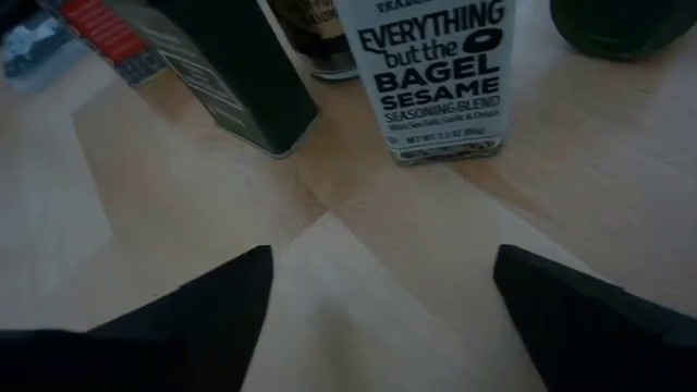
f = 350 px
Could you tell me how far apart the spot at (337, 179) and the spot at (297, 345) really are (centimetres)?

Approximately 6.6 cm.

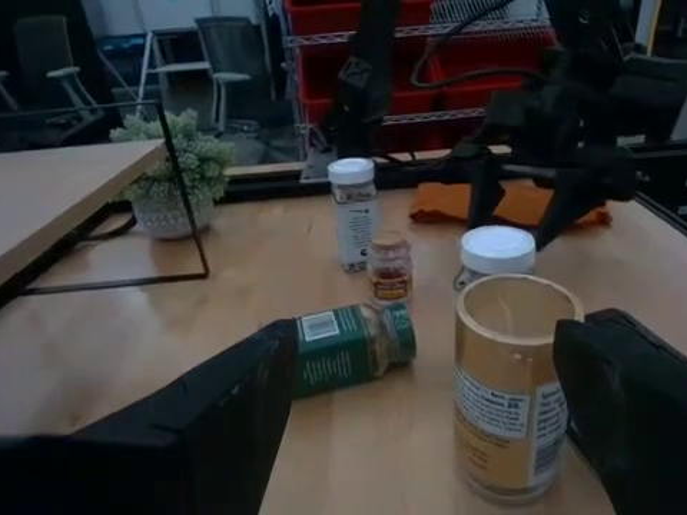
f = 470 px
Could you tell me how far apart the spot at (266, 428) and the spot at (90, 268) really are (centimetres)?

Approximately 54.2 cm.

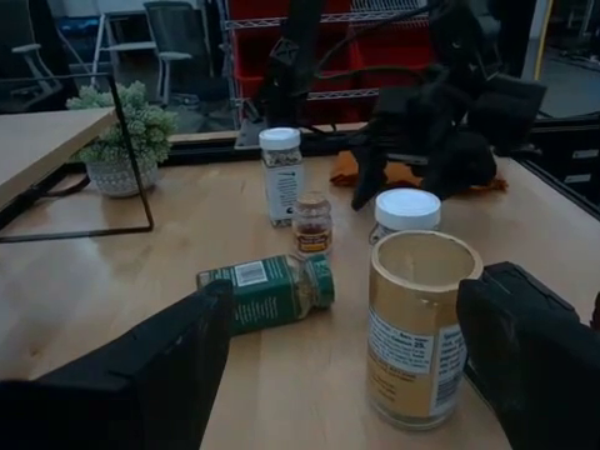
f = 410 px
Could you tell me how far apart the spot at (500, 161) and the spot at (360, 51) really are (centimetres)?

Approximately 156.7 cm.

